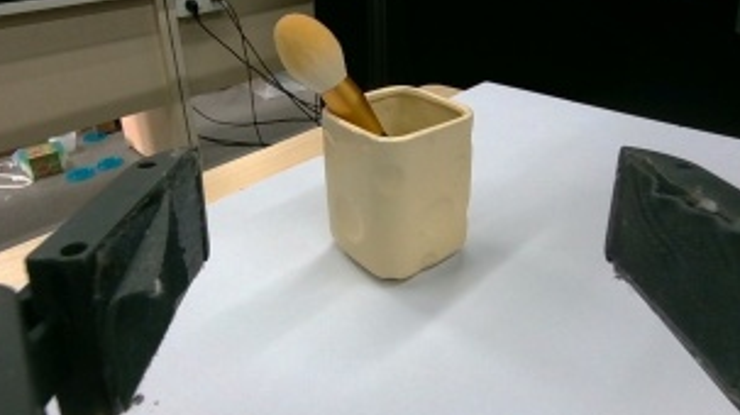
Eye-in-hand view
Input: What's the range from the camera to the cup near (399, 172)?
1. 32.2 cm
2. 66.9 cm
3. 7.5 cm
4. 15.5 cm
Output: 1
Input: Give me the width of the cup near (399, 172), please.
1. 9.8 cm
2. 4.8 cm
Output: 1
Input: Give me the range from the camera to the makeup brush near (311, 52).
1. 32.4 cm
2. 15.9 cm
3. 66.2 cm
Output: 1
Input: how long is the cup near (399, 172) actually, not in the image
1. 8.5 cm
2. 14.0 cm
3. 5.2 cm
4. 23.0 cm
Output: 2
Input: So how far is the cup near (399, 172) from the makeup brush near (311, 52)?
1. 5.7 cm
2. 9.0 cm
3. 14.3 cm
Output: 2
